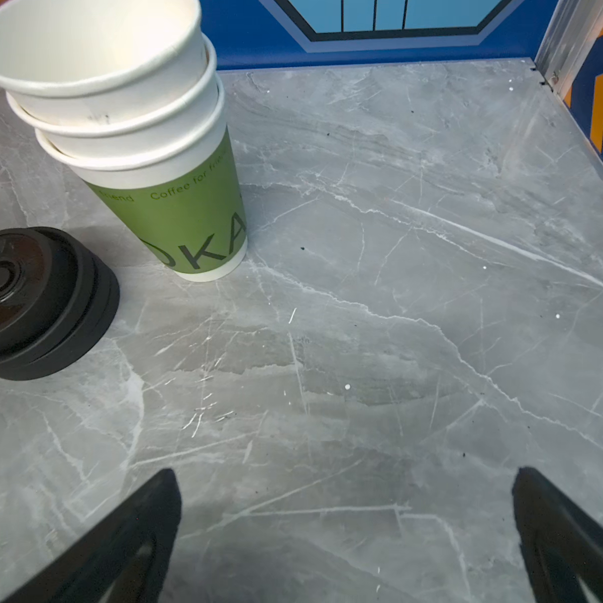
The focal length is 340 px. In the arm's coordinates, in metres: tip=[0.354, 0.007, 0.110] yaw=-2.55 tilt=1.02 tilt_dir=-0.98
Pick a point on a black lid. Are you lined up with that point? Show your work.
Black lid: pixel (13, 302)
Spot straight below the gripper: (340, 500)
Gap right in the image ~ -0.187 m
Gap up in the image ~ 0.089 m
Image right, in the arm's axes = (cos(yaw), sin(yaw)) = (cos(-2.55), sin(-2.55)) = (-0.830, -0.558)
Image up, in the arm's axes = (-sin(yaw), cos(yaw)) = (0.558, -0.830)
Move = gap right * image right + gap up * image up = -0.187 * (-0.830, -0.558) + 0.089 * (0.558, -0.830) = (0.205, 0.030) m
Target = tip + move = (0.354, 0.007) + (0.205, 0.030) = (0.559, 0.037) m
Distance to move = sqrt(0.205**2 + 0.030**2) = 0.207 m
Lined up (within 0.02 m)? 0.207 >= 0.02, so no
